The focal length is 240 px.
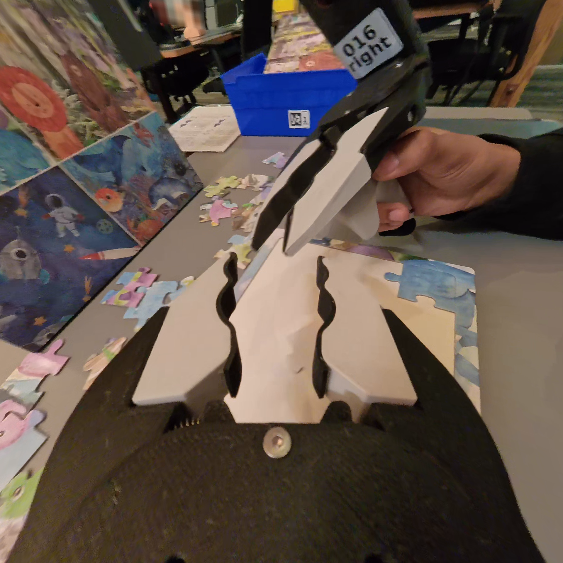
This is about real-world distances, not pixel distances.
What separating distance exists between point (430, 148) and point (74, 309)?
0.338 meters

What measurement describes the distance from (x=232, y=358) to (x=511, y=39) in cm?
218.3

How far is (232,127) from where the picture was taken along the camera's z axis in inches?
21.58

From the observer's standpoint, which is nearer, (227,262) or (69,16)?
(227,262)

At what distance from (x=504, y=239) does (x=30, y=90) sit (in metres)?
0.485

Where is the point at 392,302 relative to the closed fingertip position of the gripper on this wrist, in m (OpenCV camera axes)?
(0.102, 0.034, 0.065)

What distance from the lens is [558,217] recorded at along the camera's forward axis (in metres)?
0.210

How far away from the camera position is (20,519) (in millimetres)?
148

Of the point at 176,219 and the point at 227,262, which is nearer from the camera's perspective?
the point at 227,262

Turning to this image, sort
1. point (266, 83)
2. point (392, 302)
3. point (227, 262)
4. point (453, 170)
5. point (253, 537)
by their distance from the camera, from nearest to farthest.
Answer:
1. point (253, 537)
2. point (227, 262)
3. point (453, 170)
4. point (392, 302)
5. point (266, 83)

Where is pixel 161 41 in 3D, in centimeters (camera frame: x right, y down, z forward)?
(-95.6, -190.9, 188.1)

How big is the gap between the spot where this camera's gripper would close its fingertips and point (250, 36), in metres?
2.294

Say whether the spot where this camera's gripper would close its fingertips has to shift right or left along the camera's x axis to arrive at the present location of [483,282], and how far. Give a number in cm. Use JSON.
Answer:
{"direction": "right", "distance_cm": 18.8}

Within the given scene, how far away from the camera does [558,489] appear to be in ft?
0.432

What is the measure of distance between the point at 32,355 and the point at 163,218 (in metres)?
0.203

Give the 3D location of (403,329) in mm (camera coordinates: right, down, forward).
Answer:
(43, 17, 84)

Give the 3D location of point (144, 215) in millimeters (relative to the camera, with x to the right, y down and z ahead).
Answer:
(-177, -86, 306)

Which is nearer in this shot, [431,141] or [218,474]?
[218,474]

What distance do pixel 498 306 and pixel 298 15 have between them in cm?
72.1

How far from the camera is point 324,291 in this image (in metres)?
0.106

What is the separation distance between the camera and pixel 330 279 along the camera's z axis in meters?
0.111

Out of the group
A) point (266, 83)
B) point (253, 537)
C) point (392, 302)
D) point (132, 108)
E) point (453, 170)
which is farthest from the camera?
point (266, 83)

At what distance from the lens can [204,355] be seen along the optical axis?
7.4 centimetres

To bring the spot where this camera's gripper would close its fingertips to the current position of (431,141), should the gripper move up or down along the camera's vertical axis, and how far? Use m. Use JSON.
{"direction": "up", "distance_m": 0.068}

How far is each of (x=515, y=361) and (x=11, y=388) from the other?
0.408 meters

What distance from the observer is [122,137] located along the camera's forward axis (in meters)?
0.283

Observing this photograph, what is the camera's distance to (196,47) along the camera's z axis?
5.720 ft
